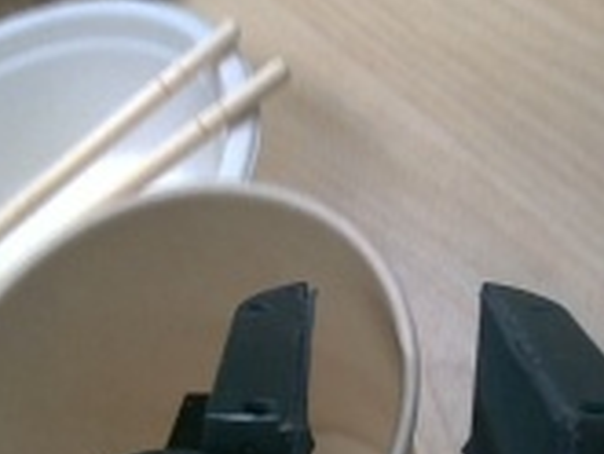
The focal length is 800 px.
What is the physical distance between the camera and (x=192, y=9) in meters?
0.306

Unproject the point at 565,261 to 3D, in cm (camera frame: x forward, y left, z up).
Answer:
(19.5, -6.6, -0.9)

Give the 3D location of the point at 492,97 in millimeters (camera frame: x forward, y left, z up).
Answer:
(235, -56, 38)

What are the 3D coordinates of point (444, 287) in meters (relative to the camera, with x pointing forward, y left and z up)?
(0.201, -0.036, -0.016)

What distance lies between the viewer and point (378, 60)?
0.848ft

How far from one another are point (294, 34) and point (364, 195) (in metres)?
0.079

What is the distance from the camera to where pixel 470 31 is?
0.255 metres

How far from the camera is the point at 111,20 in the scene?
0.233 m

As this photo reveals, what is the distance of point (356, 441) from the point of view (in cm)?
18.3

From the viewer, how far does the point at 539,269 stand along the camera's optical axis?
0.643ft

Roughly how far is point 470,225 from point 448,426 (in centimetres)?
5.7

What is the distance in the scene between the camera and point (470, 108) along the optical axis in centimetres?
23.5

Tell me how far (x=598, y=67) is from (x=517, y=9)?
0.122ft

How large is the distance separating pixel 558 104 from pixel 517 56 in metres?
0.024

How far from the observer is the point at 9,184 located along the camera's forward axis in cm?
25.5

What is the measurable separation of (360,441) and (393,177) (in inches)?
3.12

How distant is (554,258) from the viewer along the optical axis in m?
0.197
